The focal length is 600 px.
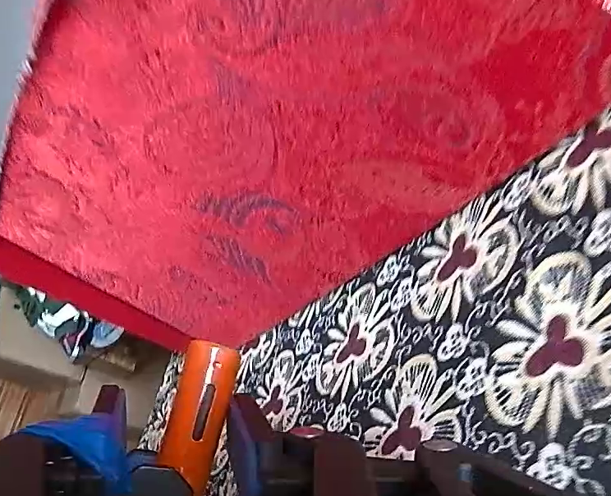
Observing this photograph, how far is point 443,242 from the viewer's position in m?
0.179

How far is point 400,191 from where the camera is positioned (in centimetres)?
17.2

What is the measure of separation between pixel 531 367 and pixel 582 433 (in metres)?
0.023

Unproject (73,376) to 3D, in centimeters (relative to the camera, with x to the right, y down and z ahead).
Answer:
(-47.6, 27.1, 119.0)

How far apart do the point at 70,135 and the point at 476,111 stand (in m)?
0.115

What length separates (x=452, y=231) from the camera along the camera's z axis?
176 millimetres

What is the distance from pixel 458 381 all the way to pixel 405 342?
0.100 feet

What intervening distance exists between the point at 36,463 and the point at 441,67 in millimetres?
115

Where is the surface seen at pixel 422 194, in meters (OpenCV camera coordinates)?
(0.033, -0.015, 0.171)

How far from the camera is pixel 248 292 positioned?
23.4 centimetres

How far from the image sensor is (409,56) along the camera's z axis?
133 mm

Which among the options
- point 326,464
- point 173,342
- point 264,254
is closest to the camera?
point 326,464

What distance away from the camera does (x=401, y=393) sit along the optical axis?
16.5 cm

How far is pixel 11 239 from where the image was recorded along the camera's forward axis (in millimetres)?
229

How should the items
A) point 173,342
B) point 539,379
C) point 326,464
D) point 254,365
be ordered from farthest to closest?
point 173,342 > point 254,365 > point 539,379 > point 326,464

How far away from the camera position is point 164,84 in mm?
150

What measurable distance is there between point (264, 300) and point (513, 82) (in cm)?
13.6

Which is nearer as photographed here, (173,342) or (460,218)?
(460,218)

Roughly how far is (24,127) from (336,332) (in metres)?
0.125

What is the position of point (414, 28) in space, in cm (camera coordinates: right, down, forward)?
(2.5, -4.7, 12.7)

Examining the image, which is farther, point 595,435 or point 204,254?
point 204,254

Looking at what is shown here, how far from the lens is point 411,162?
0.162 metres

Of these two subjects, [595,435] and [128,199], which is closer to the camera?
[595,435]
